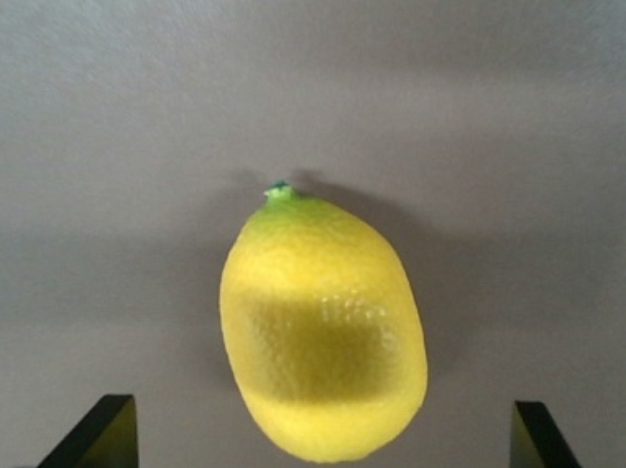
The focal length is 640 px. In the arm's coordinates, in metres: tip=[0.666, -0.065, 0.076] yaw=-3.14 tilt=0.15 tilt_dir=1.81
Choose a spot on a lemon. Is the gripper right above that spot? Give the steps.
Lemon: at (322, 329)
Where the gripper would land: (326, 388)
Gap right in the picture ≈ 0.000 m
Gap up in the picture ≈ 0.017 m
Picture right, in the arm's axes = (cos(yaw), sin(yaw)) = (cos(-3.14), sin(-3.14)) = (-1.000, -0.002)
Picture up, in the arm's axes = (-sin(yaw), cos(yaw)) = (0.002, -1.000)
Move = gap right × picture right + gap up × picture up = 0.000 × (-1.000, -0.002) + 0.017 × (0.002, -1.000) = (0.000, -0.017) m
Goal = tip + move = (0.666, -0.065) + (0.000, -0.017) = (0.666, -0.082) m
Distance to move = √(0.000² + (-0.017)²) = 0.017 m
Lined up (within 0.02 m)? 0.017 < 0.02, so yes
